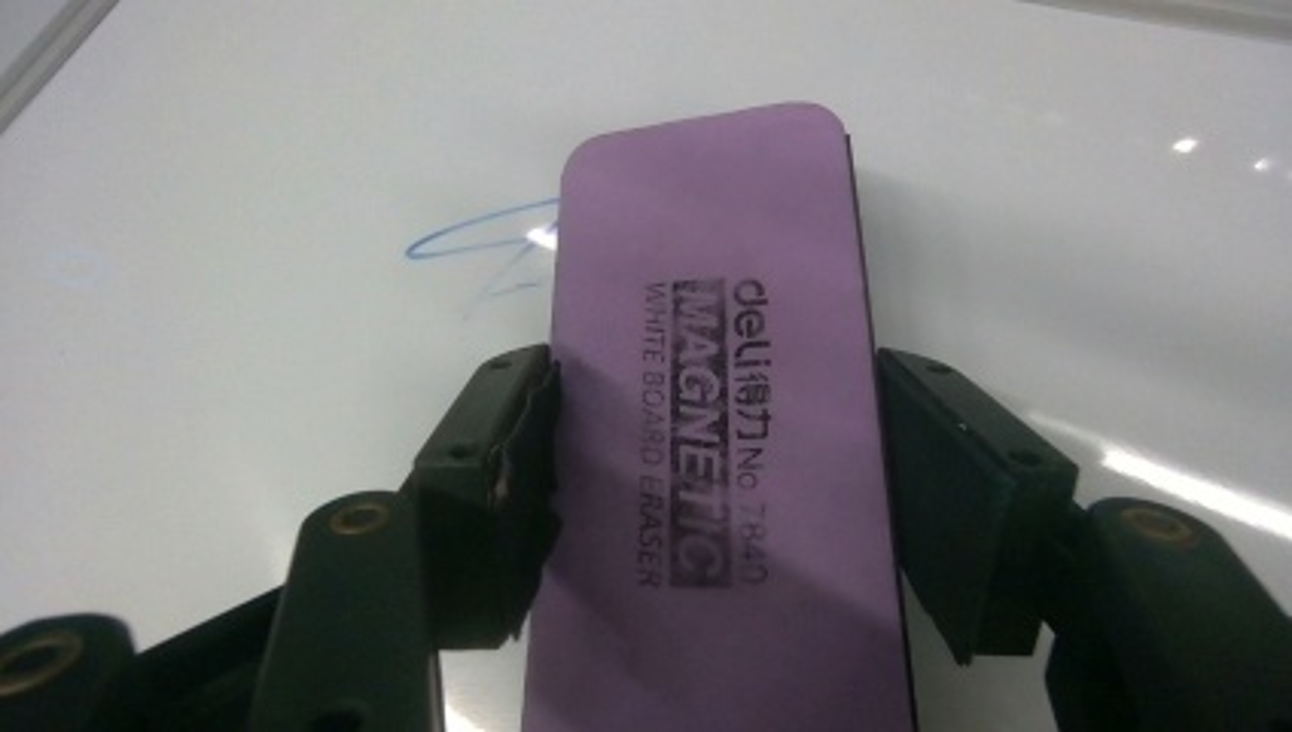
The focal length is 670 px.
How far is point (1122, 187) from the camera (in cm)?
12.6
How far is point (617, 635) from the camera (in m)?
0.080
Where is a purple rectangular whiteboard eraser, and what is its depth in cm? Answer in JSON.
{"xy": [714, 620], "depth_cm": 7.8}
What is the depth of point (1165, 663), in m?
0.048
